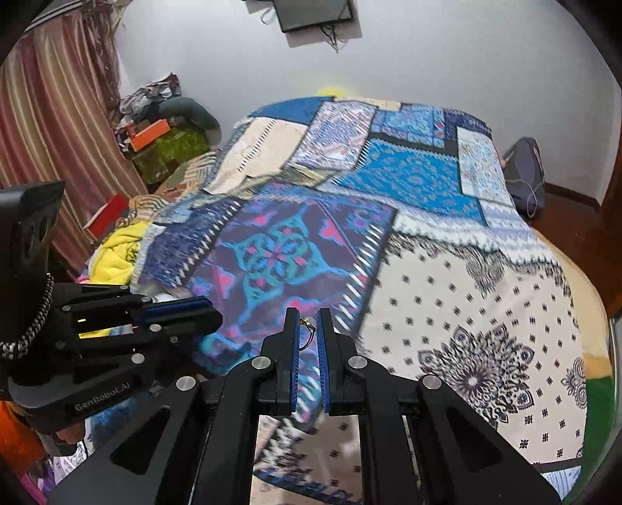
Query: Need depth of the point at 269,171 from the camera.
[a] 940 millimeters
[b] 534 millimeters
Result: b
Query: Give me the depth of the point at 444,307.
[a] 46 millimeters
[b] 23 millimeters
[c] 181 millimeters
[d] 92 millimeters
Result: c
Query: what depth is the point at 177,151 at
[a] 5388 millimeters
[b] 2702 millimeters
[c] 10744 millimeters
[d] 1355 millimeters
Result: d
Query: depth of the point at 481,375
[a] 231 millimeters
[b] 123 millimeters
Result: b
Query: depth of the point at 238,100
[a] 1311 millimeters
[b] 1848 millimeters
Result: a
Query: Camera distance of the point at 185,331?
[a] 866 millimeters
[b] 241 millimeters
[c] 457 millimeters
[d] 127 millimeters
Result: d
